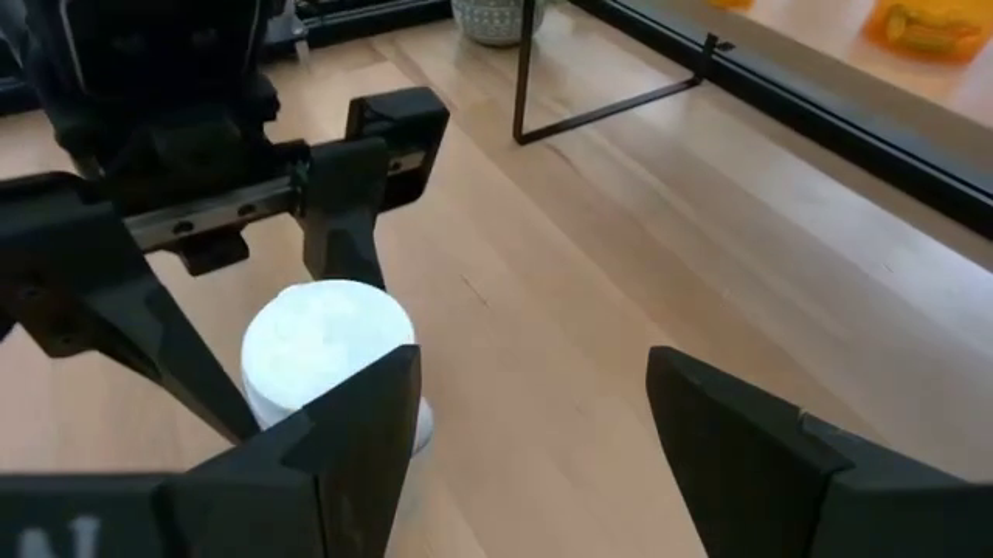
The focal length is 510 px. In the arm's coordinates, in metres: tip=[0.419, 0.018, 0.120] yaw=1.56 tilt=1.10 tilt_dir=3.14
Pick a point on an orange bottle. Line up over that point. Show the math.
Orange bottle: pixel (936, 30)
Spot straight below the gripper: (527, 543)
Offset right in the image ≈ 0.148 m
Offset up in the image ≈ 0.126 m
Image right, in the arm's axes = (cos(yaw), sin(yaw)) = (cos(1.56), sin(1.56)) = (0.011, 1.000)
Image up, in the arm's axes = (-sin(yaw), cos(yaw)) = (-1.000, 0.011)
Move = offset right × image right + offset up × image up = 0.148 × (0.011, 1.000) + 0.126 × (-1.000, 0.011) = (-0.124, 0.149) m
Target = tip + move = (0.419, 0.018) + (-0.124, 0.149) = (0.295, 0.167) m
Length of the move = √((-0.124)² + 0.149²) = 0.194 m
Already lined up (within 0.02 m)? 0.194 ≥ 0.02, so no
